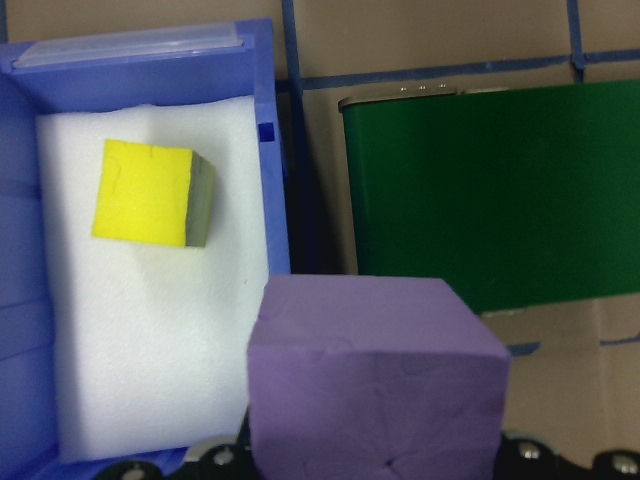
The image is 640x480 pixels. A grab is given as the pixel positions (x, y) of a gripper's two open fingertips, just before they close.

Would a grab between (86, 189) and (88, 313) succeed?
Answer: No

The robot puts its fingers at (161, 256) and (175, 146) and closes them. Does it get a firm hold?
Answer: Yes

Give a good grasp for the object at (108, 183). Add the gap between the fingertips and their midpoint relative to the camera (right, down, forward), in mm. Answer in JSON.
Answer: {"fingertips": [[113, 247], [195, 145]], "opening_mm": 90, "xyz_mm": [-117, -31, 321]}

